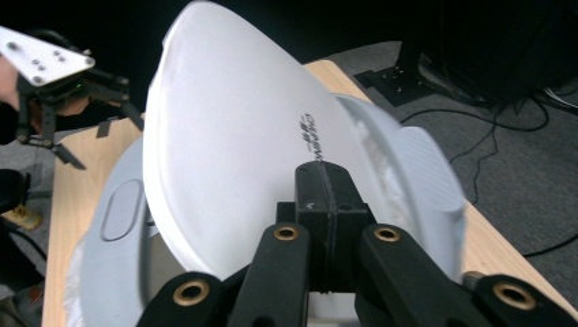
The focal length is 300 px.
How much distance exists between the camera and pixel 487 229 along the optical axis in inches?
16.76

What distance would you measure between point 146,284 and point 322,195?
122 mm

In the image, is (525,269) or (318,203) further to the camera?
(525,269)

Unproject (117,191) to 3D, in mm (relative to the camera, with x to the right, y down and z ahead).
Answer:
(-109, 18, 189)

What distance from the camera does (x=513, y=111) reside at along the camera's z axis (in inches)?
61.79

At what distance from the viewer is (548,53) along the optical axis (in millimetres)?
1343

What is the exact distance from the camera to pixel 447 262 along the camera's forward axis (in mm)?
152

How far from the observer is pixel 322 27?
1.346m

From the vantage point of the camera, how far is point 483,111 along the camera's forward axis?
62.12 inches

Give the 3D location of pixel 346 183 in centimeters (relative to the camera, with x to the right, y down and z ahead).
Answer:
(1.8, 0.6, 9.3)

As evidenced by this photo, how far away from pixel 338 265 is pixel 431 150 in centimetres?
14.5

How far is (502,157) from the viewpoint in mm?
1375

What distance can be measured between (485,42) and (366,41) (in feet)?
1.798

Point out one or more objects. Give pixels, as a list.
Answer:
- bin lid [233, 136]

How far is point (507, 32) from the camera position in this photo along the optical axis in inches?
49.52

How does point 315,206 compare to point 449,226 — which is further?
point 449,226

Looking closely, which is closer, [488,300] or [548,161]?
[488,300]

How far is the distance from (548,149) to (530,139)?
3.20 inches
